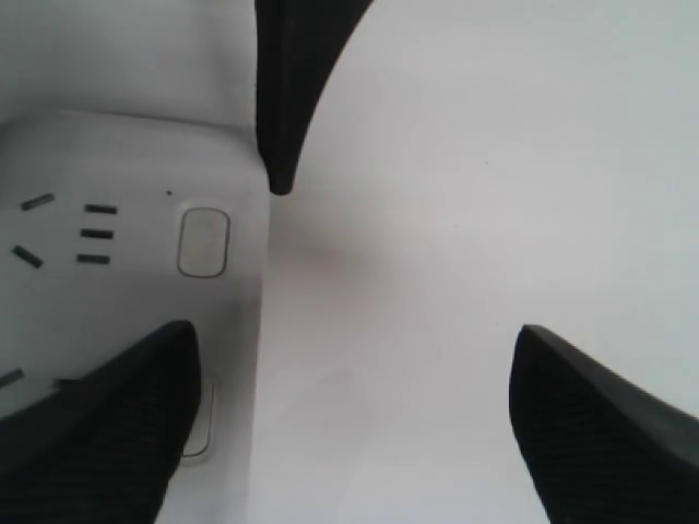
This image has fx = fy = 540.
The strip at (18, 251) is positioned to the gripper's left.
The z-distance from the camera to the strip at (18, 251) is 12.8 cm.
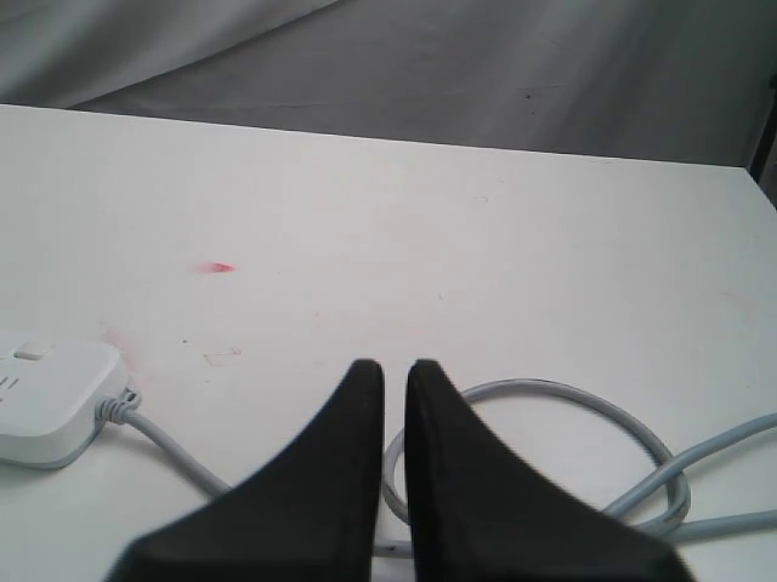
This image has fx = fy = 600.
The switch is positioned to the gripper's left.
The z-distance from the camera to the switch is 33.9 cm.
